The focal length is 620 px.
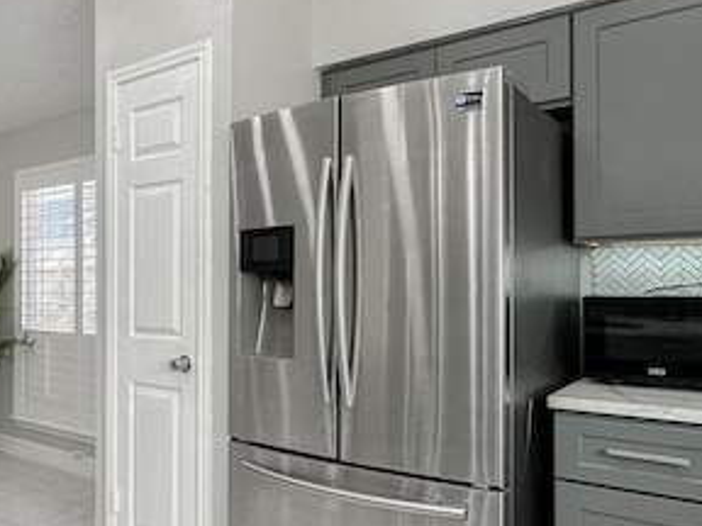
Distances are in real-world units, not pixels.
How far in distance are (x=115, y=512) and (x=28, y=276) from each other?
8.71ft

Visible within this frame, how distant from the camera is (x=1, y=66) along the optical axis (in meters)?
3.91

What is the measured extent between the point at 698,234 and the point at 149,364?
2.04m

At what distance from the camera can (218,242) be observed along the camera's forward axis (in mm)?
2336

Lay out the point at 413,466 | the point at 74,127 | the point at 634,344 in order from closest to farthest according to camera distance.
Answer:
the point at 413,466 < the point at 634,344 < the point at 74,127

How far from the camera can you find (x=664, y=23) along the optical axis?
2169 mm

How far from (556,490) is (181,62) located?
2.04 m

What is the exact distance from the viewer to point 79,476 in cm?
407

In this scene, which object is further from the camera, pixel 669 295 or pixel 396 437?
pixel 669 295

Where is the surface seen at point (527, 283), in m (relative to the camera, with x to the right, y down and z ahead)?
(0.50, 0.06, 1.92)

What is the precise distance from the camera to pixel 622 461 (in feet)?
6.13

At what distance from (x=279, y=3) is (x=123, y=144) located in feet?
2.95

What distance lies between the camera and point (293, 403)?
2.07 meters

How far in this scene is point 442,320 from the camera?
181cm

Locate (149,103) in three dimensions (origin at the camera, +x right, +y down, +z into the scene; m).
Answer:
(-0.87, -0.67, 2.54)

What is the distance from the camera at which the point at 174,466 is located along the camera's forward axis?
7.91 feet

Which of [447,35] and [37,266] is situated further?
[37,266]

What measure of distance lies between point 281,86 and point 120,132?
29.1 inches

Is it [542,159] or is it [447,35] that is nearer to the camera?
[542,159]

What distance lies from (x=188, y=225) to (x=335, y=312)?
0.80 m

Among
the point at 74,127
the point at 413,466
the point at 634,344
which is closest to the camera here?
the point at 413,466

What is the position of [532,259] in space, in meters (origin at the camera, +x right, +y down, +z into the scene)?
(0.53, -0.01, 1.97)

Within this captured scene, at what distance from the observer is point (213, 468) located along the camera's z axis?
7.60 ft
